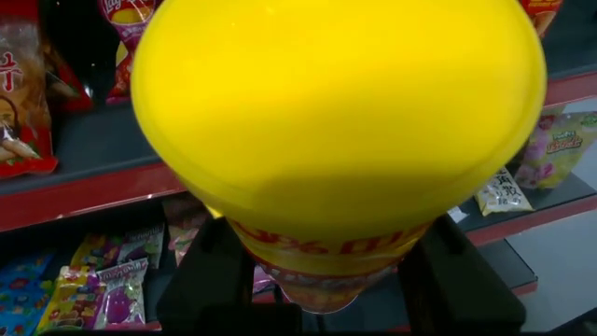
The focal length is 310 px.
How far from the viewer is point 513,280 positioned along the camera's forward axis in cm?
106.0

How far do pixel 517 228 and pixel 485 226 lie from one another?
106mm

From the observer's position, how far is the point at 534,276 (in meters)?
1.073

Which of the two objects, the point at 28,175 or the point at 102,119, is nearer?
the point at 28,175

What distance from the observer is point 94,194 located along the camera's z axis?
348 mm

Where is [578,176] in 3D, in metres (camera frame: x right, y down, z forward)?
(0.812, 0.006, 0.880)

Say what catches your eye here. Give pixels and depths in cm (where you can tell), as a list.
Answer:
- yellow-lidded red chip can (337, 111)
- shelves (84, 195): 34.7 cm

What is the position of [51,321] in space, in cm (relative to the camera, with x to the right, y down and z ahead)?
(-51.3, 30.4, 62.8)

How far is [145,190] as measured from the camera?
355 millimetres

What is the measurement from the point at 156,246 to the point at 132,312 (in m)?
0.159

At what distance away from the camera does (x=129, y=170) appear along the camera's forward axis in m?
0.348

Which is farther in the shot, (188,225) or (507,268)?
(507,268)

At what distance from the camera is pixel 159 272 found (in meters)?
0.706

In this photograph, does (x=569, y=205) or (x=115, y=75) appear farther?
(x=569, y=205)

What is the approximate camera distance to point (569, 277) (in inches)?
46.32

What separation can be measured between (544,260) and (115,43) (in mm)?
1579

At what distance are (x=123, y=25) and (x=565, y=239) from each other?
5.541 ft

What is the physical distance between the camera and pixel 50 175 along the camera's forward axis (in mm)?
349
